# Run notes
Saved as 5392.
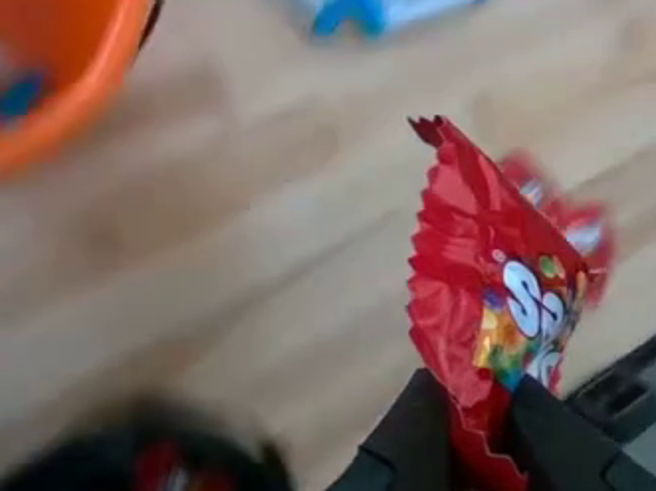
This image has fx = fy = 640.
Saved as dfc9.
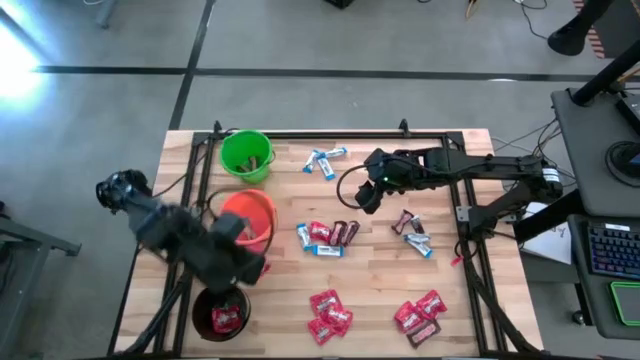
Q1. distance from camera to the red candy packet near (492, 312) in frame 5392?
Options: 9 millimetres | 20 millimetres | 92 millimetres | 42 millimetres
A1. 92 millimetres

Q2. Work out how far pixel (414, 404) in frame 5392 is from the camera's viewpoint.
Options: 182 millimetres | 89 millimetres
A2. 89 millimetres

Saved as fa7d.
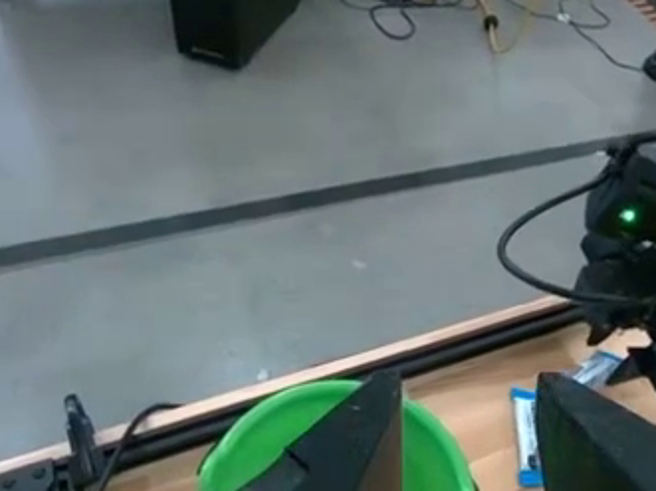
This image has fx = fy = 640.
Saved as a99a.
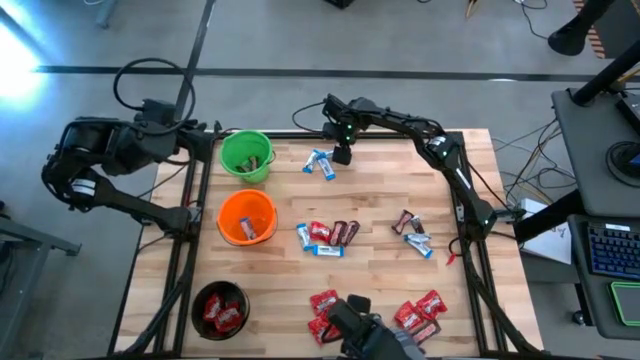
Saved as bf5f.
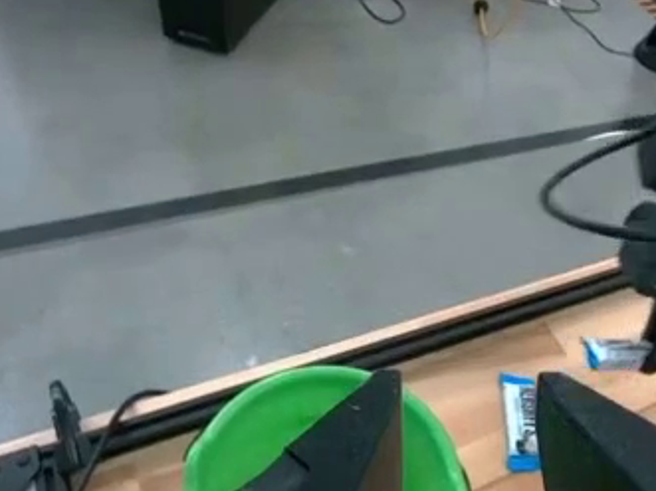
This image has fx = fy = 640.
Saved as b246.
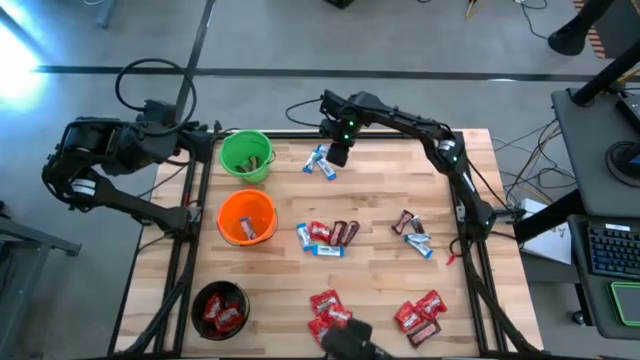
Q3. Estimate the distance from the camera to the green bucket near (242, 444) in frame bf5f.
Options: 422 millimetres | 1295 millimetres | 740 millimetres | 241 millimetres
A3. 422 millimetres

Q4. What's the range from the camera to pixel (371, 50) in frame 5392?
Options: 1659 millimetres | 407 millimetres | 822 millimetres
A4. 407 millimetres

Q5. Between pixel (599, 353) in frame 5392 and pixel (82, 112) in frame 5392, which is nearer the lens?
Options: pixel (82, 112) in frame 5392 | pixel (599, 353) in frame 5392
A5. pixel (82, 112) in frame 5392

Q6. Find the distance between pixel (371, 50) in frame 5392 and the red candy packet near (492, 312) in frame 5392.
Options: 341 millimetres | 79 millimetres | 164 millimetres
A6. 341 millimetres

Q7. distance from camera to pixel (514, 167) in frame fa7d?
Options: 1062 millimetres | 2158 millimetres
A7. 2158 millimetres

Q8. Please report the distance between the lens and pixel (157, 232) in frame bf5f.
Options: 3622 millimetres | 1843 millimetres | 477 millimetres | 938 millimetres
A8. 1843 millimetres

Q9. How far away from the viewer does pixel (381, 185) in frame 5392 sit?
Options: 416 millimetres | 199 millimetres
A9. 416 millimetres

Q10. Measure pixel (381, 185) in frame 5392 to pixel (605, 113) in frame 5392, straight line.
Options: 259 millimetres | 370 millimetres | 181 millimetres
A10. 181 millimetres

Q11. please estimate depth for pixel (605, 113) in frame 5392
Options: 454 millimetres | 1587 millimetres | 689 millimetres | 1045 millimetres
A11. 454 millimetres

